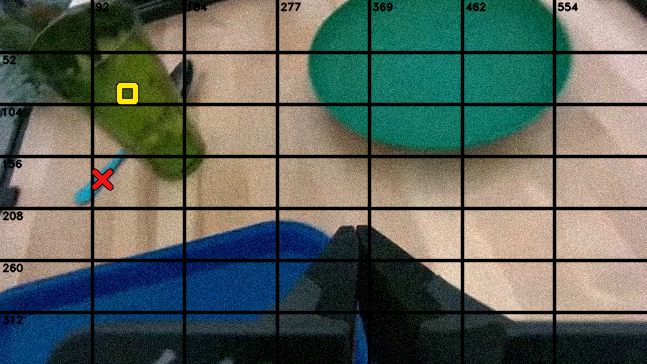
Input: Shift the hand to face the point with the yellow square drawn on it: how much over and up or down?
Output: 155 mm left, then 10 mm up.
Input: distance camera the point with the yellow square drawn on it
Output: 295 mm.
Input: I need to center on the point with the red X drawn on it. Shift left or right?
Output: Left.
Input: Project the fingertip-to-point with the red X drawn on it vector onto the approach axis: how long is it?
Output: 287 mm.
